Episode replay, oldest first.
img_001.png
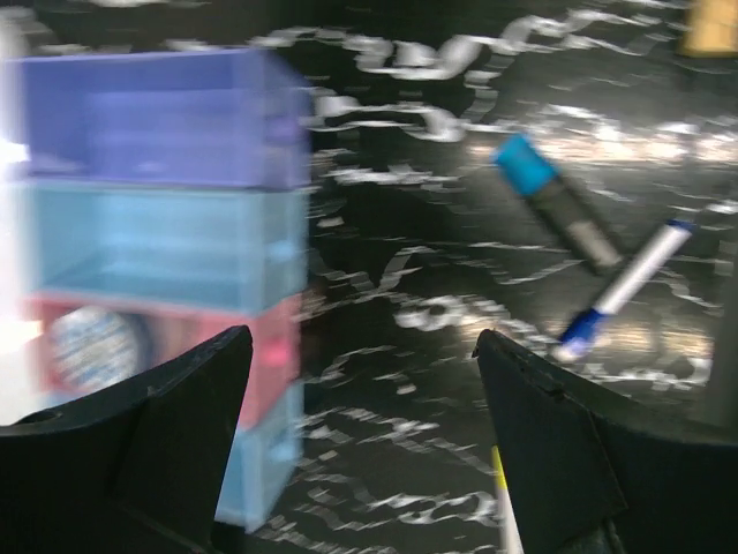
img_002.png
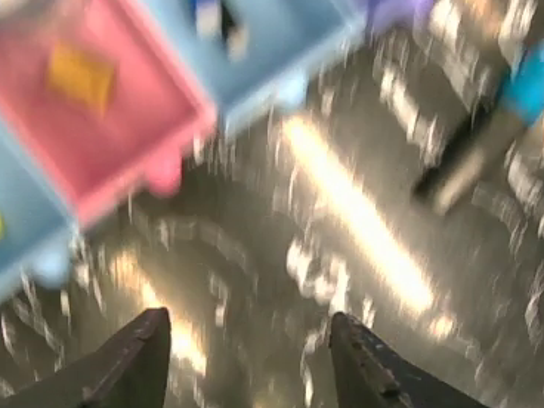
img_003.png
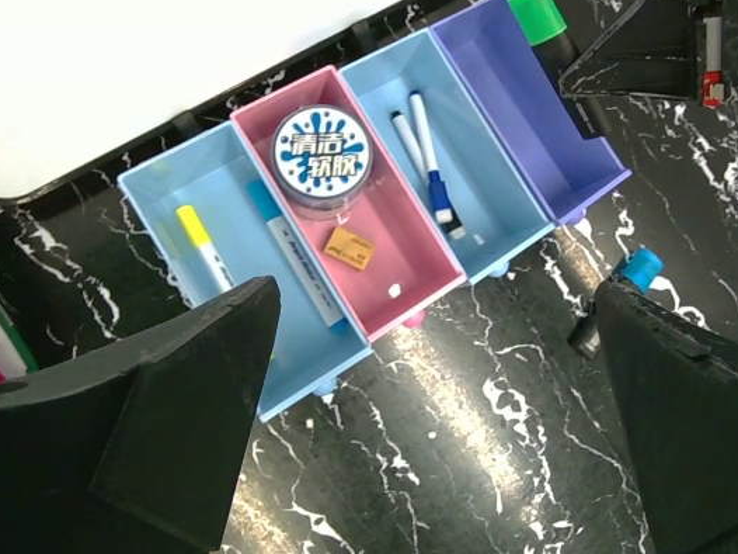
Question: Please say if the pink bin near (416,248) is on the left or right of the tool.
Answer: Left.

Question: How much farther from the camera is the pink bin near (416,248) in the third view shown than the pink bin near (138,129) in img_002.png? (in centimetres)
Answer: 9 centimetres.

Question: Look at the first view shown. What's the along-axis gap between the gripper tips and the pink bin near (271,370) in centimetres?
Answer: 7 centimetres.

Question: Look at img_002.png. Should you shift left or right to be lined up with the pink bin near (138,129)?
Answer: Left.

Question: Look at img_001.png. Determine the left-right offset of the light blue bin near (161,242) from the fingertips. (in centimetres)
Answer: Left by 16 centimetres.

